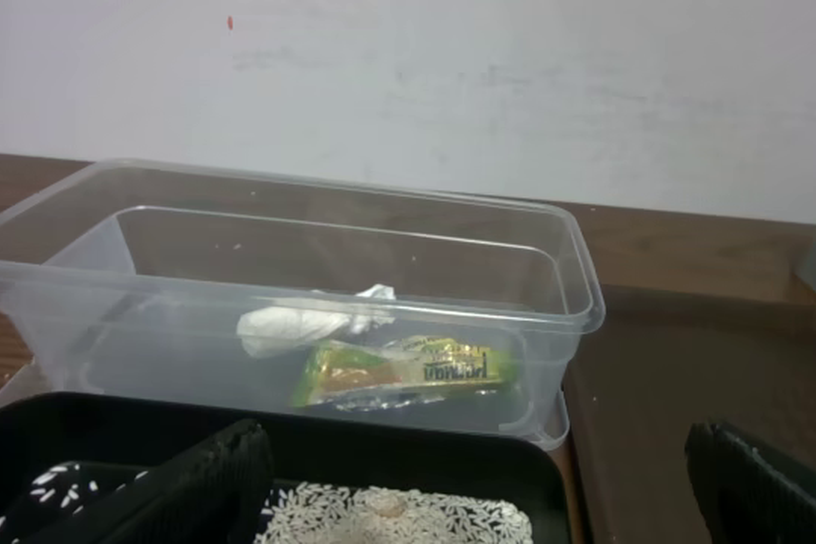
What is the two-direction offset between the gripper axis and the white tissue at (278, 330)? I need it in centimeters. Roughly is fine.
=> left by 10 centimeters / down by 6 centimeters
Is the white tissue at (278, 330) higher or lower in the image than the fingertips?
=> higher
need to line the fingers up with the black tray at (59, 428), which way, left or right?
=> left
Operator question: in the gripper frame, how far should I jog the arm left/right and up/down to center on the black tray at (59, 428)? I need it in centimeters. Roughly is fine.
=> left by 21 centimeters / down by 10 centimeters
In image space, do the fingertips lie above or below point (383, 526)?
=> above
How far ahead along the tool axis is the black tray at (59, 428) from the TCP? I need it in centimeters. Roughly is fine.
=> roughly 11 centimeters
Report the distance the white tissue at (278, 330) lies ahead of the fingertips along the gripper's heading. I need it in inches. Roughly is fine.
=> roughly 6 inches
